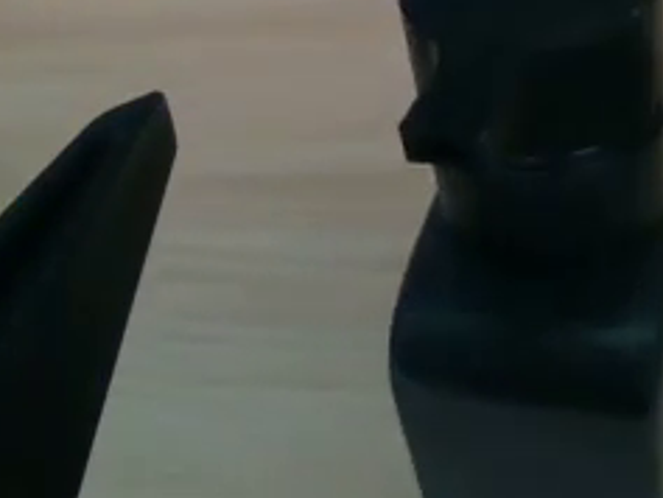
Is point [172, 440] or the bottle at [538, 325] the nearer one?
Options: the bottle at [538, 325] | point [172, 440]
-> the bottle at [538, 325]
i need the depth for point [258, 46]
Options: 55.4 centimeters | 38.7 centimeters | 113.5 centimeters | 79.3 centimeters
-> 38.7 centimeters
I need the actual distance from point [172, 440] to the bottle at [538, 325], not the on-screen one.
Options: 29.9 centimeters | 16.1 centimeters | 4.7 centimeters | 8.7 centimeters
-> 16.1 centimeters
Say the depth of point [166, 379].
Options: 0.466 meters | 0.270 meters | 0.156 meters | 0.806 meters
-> 0.270 meters
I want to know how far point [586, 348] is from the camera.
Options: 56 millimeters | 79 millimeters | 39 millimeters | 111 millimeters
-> 111 millimeters
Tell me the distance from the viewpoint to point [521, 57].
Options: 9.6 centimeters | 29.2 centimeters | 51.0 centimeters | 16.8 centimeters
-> 9.6 centimeters
